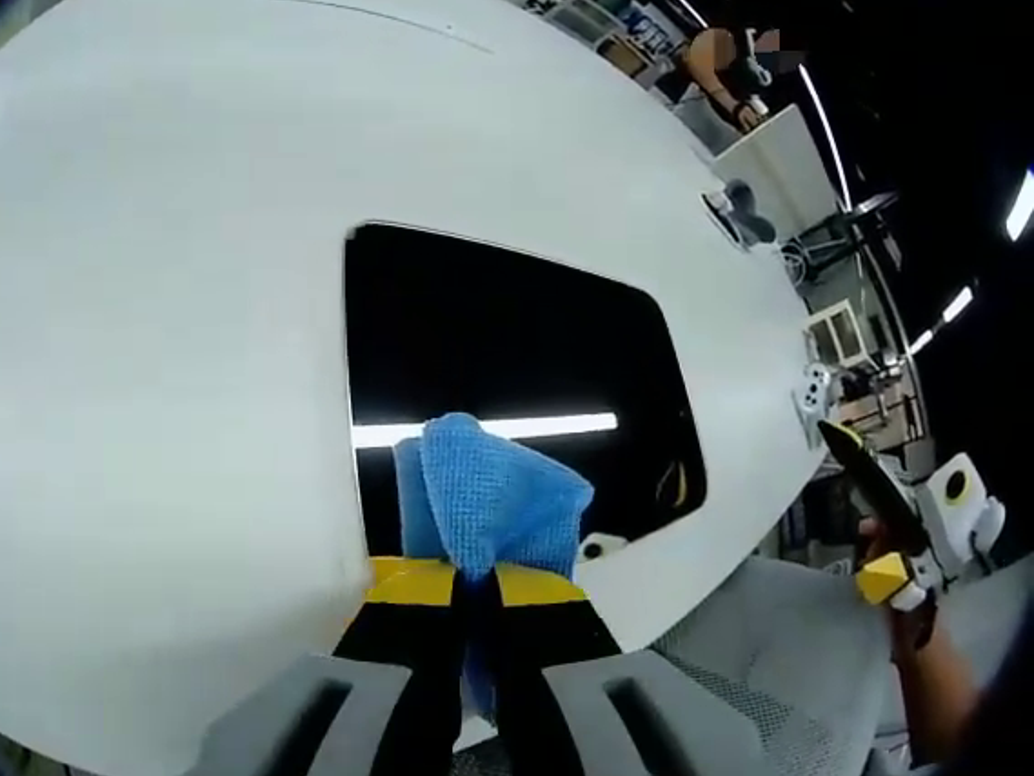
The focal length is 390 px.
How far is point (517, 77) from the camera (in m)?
0.322
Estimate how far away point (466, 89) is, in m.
0.254
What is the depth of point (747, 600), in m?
0.224
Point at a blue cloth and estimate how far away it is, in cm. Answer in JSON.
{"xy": [486, 500], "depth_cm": 11.9}
